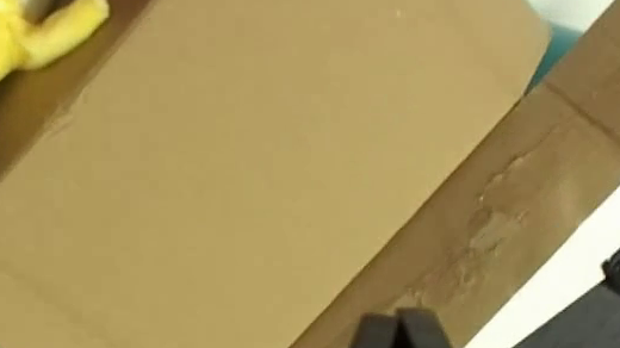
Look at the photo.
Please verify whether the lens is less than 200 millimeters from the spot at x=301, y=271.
nope
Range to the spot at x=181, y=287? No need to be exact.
Its depth is about 39 centimeters.
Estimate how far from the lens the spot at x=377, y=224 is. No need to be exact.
41 centimeters.
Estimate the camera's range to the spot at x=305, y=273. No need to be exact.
Maybe 40 centimeters.
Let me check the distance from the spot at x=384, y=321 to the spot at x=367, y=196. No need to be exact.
My estimate is 23 centimeters.
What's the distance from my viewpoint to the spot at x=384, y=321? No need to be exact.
Close to 17 centimeters.
